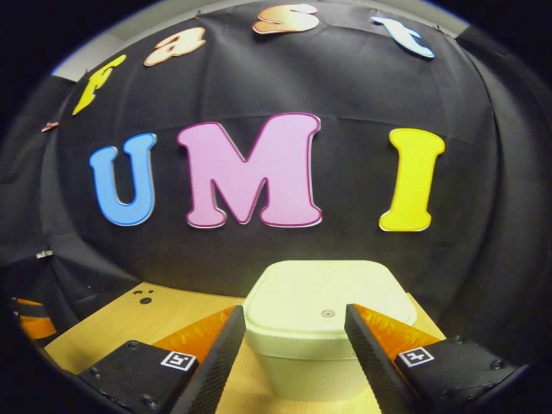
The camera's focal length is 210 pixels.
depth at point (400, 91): 0.363 m
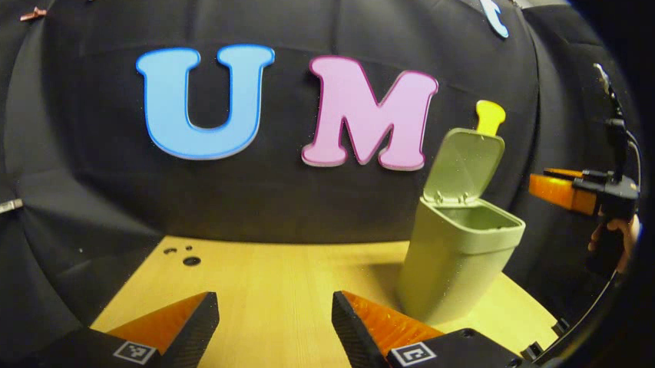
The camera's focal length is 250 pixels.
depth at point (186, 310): 0.100 m
